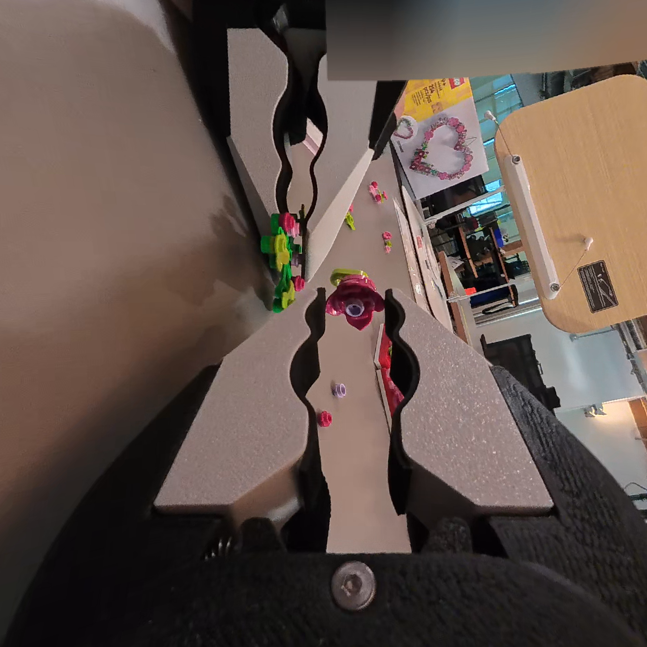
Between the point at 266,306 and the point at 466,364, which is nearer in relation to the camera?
the point at 466,364

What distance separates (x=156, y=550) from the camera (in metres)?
0.060

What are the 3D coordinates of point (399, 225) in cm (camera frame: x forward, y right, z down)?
(48.9, 10.4, -12.9)

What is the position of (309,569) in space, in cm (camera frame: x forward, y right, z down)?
(5.2, -0.2, 3.4)

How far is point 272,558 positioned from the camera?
5.4 centimetres

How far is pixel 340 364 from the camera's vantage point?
21.5cm

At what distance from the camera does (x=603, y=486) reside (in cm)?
6.2

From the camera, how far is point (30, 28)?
0.354 ft

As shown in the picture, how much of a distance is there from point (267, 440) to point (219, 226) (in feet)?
0.342

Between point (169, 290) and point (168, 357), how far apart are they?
0.072ft

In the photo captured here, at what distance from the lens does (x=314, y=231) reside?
6.42 inches

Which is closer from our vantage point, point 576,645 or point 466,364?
point 576,645

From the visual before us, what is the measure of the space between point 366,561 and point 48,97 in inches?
5.23

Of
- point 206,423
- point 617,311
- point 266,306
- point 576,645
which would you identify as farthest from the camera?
point 617,311

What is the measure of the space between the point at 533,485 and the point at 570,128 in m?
0.636

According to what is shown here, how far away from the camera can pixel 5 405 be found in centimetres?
7.9

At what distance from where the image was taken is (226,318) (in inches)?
5.61

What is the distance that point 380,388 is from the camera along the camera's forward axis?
0.852 feet

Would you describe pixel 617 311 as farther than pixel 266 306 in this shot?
Yes

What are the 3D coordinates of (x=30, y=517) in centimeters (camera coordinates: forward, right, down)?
(7.7, -5.5, 3.7)

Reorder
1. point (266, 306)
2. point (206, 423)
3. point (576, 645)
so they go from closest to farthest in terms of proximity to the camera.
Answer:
1. point (576, 645)
2. point (206, 423)
3. point (266, 306)

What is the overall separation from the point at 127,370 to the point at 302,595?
76 millimetres

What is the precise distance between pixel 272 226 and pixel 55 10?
85mm
